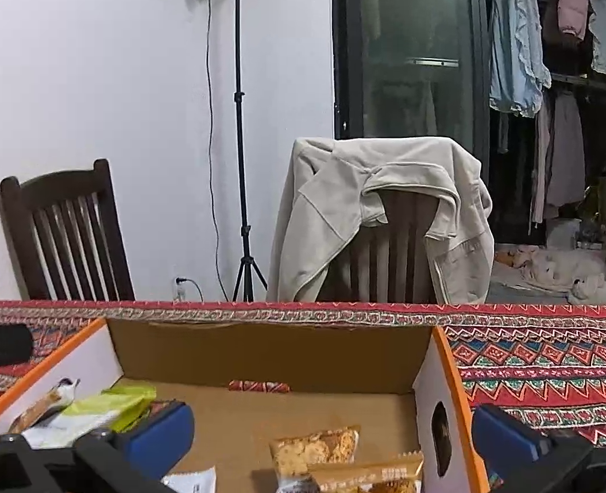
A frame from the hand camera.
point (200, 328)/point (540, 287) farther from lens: Point (540, 287)
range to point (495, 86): 2.2 meters
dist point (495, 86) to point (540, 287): 1.4 meters
